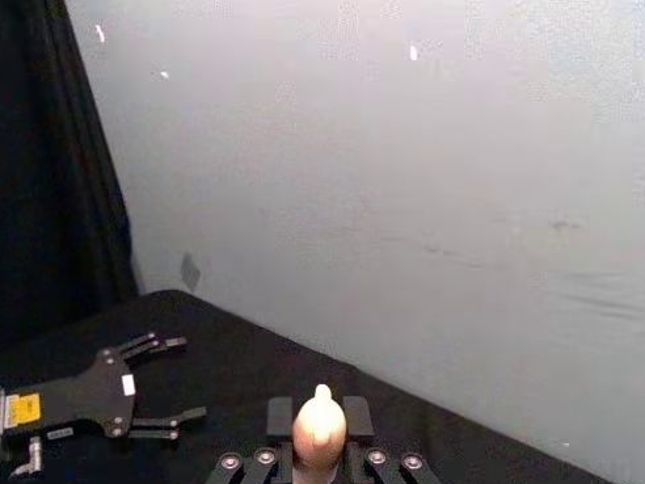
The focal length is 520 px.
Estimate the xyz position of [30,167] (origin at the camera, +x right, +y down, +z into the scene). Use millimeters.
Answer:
(-535, -137, 914)

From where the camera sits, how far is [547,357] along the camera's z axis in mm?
457

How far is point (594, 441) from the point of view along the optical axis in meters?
0.450

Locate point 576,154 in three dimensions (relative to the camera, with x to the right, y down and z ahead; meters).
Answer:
(0.185, -0.064, 0.388)

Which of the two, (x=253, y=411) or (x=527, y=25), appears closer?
(x=527, y=25)

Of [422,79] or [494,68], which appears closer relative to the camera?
[494,68]

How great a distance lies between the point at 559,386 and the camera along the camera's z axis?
0.457m

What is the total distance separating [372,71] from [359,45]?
0.093 feet

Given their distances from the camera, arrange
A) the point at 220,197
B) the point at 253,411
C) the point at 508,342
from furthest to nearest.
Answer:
the point at 220,197 > the point at 253,411 > the point at 508,342

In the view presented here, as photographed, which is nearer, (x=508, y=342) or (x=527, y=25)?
(x=527, y=25)

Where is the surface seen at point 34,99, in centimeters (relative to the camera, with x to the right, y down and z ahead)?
(-51.9, -25.8, 90.0)

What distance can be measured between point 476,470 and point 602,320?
17.1 centimetres

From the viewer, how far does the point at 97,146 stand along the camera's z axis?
93.3 centimetres

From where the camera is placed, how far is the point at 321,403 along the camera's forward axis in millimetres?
148

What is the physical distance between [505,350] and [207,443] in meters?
0.312

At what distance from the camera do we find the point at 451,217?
1.574 feet

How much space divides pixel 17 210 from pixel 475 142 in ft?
2.725

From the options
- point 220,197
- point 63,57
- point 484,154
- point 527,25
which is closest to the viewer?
point 527,25

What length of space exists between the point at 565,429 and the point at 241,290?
0.469 metres

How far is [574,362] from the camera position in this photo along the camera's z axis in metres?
0.440

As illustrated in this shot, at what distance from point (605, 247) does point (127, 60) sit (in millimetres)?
720

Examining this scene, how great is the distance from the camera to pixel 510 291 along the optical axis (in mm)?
461

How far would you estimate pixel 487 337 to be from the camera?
495mm
